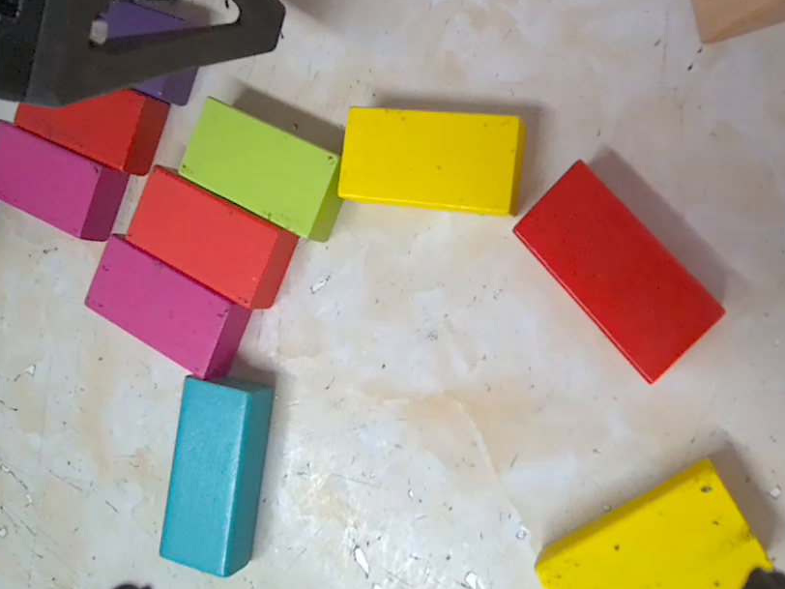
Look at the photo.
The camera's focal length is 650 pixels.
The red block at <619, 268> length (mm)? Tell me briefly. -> About 61 mm, I think.
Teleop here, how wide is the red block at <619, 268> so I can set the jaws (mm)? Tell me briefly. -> Best guess: 30 mm.
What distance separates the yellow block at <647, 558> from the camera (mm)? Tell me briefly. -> It's 189 mm away.
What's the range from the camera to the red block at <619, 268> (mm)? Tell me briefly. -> Estimated at 198 mm.
